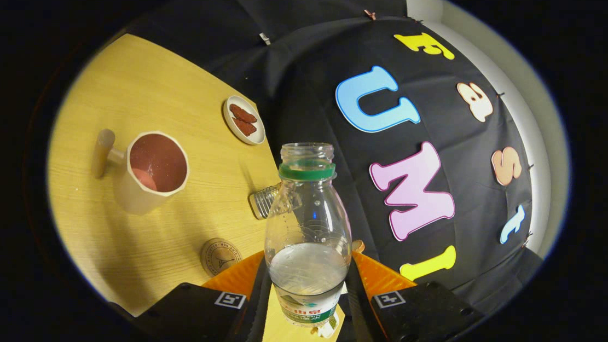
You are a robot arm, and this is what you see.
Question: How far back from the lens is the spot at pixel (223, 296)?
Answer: ~0.06 meters

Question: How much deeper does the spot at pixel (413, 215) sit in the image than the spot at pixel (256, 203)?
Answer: ~0.12 meters

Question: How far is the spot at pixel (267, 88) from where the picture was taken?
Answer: ~0.81 meters

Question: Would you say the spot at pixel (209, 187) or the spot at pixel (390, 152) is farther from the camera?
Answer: The spot at pixel (390, 152)

